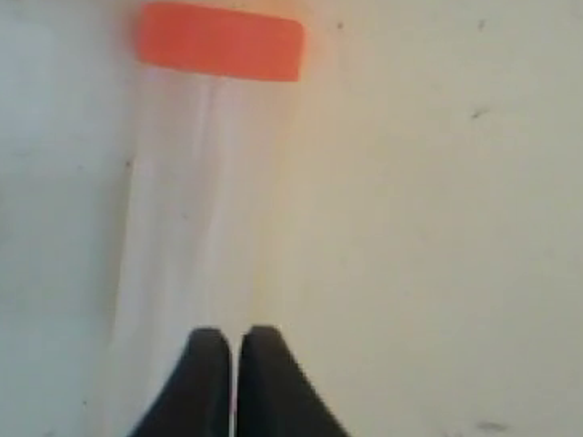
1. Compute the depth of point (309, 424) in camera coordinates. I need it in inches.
roughly 3.6 in
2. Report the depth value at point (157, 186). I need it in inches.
roughly 6.9 in
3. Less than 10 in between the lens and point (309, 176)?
yes
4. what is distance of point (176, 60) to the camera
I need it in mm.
roughly 154 mm
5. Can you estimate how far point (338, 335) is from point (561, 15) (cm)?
roughly 7.8 cm
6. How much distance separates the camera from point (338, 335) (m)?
roughly 0.167 m
